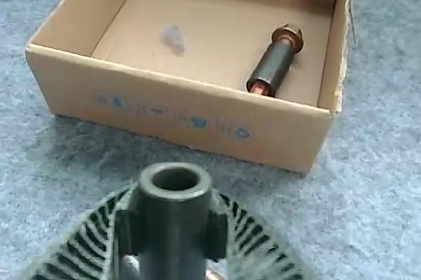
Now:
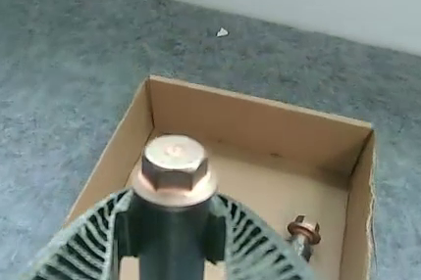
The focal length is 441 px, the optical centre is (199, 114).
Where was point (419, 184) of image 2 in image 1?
[400, 11]
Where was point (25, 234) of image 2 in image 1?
[17, 57]
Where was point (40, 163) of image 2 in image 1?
[30, 6]
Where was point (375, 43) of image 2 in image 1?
out of view
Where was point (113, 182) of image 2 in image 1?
[102, 5]
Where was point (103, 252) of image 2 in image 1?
on the gripper
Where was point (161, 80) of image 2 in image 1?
out of view
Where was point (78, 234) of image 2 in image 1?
on the gripper
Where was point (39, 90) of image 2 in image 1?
out of view
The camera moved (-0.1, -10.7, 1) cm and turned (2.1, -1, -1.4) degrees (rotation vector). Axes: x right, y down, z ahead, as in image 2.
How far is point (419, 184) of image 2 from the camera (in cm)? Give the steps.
In image 1: (400, 11)
Lens distortion: small
Without the rotation = (400, 11) rotated by (-2.1, 1, 1.4) degrees = (410, 32)
Shift in y = 32 − 184 = -152 px
Pixels from centre = 32 − 114 = -82 px
Depth = (focal length × move down − pixels from centre × move ahead) / shift = (441 × (-10.7) − (-82) × 1) / (-152) = (-4718.7 − (-82)) / (-152) = -4636.7 / (-152) = 30.5 cm
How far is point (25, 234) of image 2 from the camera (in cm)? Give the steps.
In image 1: (17, 57)
Lens distortion: small
Without the rotation = (17, 57) rotated by (-2.1, 1, 1.4) degrees = (28, 69)
Shift in y = 69 − 234 = -165 px
Pixels from centre = 69 − 114 = -45 px
Depth = (focal length × move down − pixels from centre × move ahead) / shift = (441 × (-10.7) − (-45) × 1) / (-165) = (-4718.7 − (-45)) / (-165) = -4673.7 / (-165) = 28.3 cm
